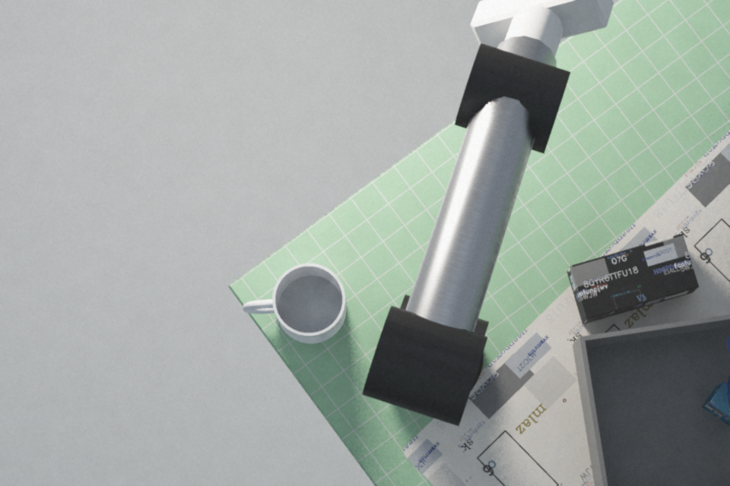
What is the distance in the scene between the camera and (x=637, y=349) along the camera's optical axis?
328.3 centimetres

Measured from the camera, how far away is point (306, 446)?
420.9 cm

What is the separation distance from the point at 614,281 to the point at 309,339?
0.360 meters

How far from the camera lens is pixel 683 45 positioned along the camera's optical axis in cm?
333.0

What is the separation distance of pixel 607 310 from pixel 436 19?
3.809 ft

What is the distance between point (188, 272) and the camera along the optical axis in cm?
424.2

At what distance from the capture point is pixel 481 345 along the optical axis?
2.679 meters

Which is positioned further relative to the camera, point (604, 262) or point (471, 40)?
point (471, 40)

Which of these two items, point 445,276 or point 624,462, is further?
point 624,462

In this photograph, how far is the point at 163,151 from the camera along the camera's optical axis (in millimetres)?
4264

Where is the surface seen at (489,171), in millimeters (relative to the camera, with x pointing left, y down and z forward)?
(-126, -73, 2816)

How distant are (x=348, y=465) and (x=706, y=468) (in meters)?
1.033

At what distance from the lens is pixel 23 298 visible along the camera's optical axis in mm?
4238

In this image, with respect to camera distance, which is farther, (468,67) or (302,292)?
(468,67)

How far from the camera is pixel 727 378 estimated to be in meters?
3.279

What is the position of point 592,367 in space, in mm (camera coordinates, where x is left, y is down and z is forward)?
(-269, 148, 3281)

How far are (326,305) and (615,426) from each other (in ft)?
1.212
